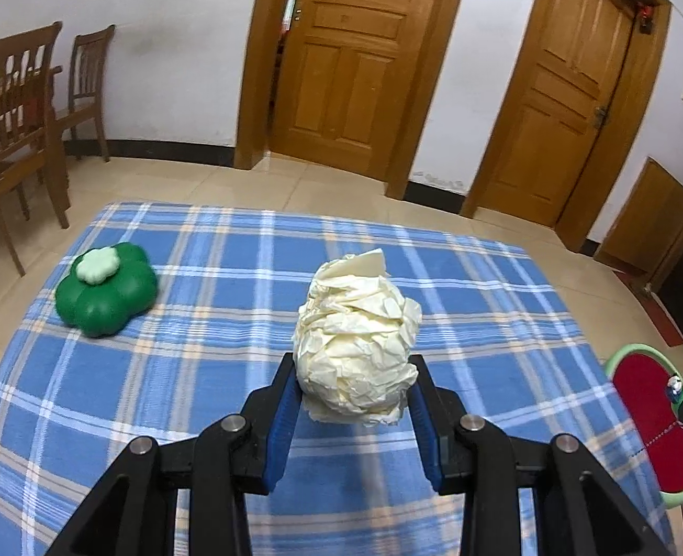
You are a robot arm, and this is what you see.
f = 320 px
<question>What's the distance from my viewpoint to the point at <323, 297>? [cm] Digits only.</question>
<answer>10.9</answer>
<question>Work out how far the point at <609, 324> is from the camera's viewpoint. [cm] Digits only.</question>
<answer>126.1</answer>
<question>How much distance separates the camera from the point at <524, 482>? [cm] Digits only.</question>
<answer>5.8</answer>
<question>Need to know the nearer one: the point at <388, 138> or the point at <377, 39>.</question>
<answer>point at <377, 39></answer>
<question>Does the point at <266, 412> appear deeper in the image than the point at <378, 289>?</question>
<answer>nope</answer>
<question>How far is the point at <388, 138> to the point at <524, 482>? [cm] Digits only.</question>
<answer>191.0</answer>
